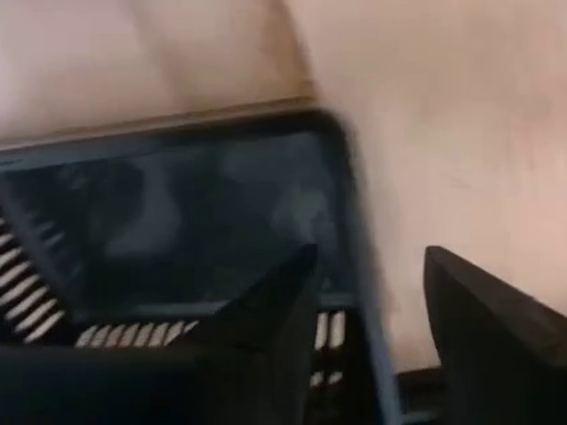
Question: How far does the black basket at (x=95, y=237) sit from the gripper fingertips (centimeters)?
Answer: ~12.5 cm.

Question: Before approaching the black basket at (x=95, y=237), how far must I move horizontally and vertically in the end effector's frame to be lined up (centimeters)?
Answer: Left 10.8 cm, down 2.4 cm.

